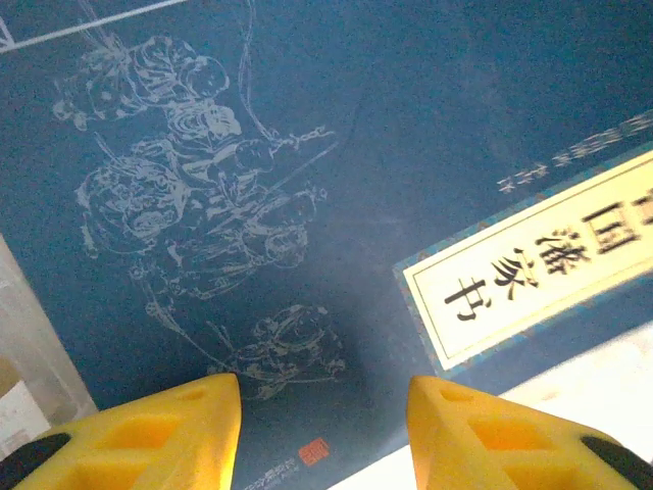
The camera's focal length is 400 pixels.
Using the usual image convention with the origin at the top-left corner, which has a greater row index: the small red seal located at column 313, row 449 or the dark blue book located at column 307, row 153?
the small red seal

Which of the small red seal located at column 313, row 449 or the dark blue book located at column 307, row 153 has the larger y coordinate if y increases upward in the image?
the dark blue book

